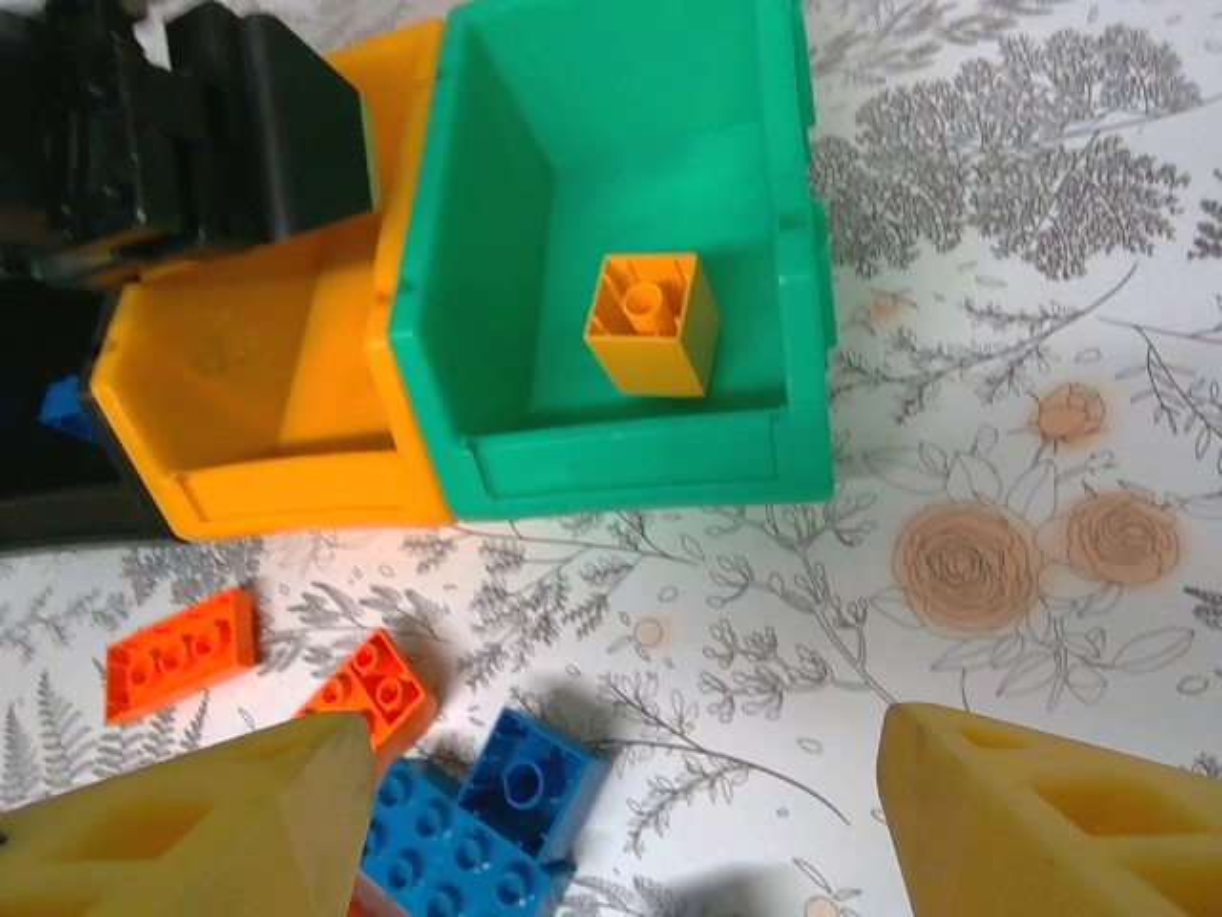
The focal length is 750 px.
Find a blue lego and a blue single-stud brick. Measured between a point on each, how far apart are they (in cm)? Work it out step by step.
Blue lego: pixel (62, 411), depth ~ 33.3 cm
Blue single-stud brick: pixel (531, 784), depth ~ 21.9 cm
Difference in the image plane ~ 25.4 cm
Depth difference = 33.3 - 21.9 = 11.4 cm
Straight-line distance = sqrt(difference in the image plane**2 + depth difference**2) = sqrt(25.4**2 + 11.4**2) = 27.8 cm
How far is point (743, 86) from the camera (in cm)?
28.0
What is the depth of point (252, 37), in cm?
19.3
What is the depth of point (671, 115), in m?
0.295
